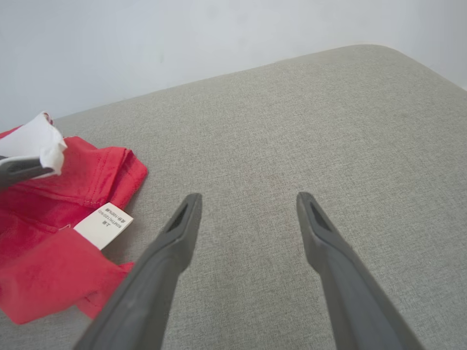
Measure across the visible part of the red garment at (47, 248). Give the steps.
Physical span: about 14.9 cm
Edge pixels: (2, 310), (121, 148)
Span in pixels = sqrt((121 - 2)^2 + (310 - 148)^2) = 201 px
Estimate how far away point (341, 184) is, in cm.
21.0
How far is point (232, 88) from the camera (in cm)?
34.9
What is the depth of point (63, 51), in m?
0.452
